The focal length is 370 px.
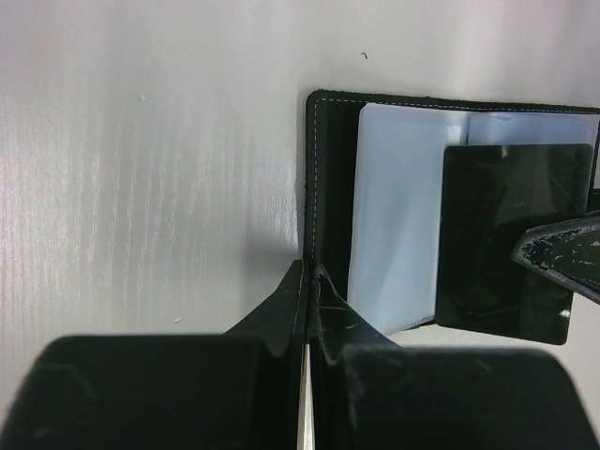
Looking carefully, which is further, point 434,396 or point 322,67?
point 322,67

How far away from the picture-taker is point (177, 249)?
0.134m

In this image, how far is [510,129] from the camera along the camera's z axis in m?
0.158

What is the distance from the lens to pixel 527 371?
32 millimetres

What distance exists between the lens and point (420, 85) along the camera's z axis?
151mm

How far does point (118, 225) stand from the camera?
0.125 m

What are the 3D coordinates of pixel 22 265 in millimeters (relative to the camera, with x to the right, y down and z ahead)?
(-93, 13, 119)

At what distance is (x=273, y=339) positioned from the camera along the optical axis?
0.244 ft

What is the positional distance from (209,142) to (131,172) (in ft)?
0.092

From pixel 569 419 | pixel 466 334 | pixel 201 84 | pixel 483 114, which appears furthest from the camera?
pixel 466 334

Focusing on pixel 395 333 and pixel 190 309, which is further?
pixel 395 333

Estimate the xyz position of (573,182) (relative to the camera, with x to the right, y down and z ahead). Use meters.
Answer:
(0.106, -0.017, 0.142)

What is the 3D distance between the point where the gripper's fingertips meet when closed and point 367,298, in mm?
28

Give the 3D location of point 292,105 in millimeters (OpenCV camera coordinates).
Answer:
(-5, -45, 136)

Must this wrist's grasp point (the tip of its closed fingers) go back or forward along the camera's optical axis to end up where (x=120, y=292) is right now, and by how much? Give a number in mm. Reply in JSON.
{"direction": "back", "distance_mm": 19}

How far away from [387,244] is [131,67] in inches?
4.45

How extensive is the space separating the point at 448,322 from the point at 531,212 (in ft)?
0.196

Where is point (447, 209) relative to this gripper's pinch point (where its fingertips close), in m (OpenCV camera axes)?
(0.062, -0.026, 0.011)

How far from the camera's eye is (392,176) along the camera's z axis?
0.481 ft

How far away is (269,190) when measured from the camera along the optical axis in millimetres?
140

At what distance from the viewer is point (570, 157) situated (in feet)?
0.465

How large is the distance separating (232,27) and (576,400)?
0.437ft

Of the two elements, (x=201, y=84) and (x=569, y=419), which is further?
(x=201, y=84)

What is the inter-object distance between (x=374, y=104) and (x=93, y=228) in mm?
110

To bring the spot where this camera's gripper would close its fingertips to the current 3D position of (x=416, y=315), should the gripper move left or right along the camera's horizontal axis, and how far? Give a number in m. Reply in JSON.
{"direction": "right", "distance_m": 0.050}

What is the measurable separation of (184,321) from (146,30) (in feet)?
0.335

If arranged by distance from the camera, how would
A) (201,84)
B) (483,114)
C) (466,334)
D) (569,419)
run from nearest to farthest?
(569,419) < (201,84) < (483,114) < (466,334)
